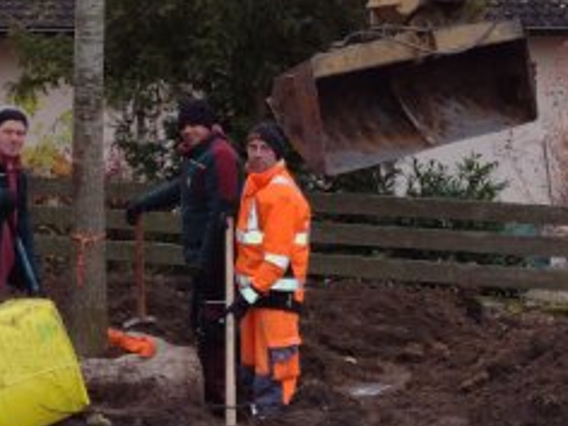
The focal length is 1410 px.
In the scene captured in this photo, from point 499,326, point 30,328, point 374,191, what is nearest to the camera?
point 30,328

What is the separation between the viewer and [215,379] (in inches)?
313

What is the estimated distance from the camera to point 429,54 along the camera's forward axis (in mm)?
8343

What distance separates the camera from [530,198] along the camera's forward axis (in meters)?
16.1

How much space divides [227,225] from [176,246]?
180 inches

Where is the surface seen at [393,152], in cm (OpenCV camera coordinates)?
(64, -35, 834)

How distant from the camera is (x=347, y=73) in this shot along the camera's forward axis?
833cm

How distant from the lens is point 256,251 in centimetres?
722

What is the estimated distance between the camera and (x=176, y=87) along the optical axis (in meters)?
12.0

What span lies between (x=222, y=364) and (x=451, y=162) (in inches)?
346

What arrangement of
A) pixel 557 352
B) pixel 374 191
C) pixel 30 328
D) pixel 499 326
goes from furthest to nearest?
pixel 374 191 > pixel 499 326 > pixel 557 352 > pixel 30 328

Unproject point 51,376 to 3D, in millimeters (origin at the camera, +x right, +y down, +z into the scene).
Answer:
(-997, 702, 5976)

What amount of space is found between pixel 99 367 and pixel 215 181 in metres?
1.23

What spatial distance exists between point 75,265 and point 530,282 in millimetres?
4601

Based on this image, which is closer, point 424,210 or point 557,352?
point 557,352

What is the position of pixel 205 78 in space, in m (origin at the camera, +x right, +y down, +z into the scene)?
(-0.66, -1.13, 11.82)

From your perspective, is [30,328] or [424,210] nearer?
[30,328]

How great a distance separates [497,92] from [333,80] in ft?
3.56

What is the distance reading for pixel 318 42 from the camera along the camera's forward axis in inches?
459

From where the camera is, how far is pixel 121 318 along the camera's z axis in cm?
1061

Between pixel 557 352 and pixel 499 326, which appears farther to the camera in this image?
pixel 499 326

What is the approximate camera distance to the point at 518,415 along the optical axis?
8261mm

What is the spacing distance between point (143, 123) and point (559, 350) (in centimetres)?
501
